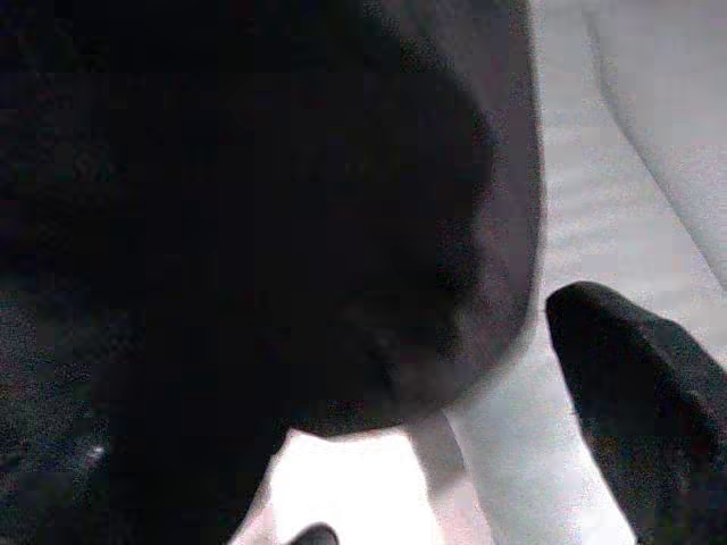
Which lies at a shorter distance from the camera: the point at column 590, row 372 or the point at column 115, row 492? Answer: the point at column 115, row 492
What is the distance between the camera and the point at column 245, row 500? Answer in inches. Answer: The camera is 3.2 inches from the point at column 245, row 500.
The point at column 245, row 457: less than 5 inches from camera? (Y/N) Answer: Y
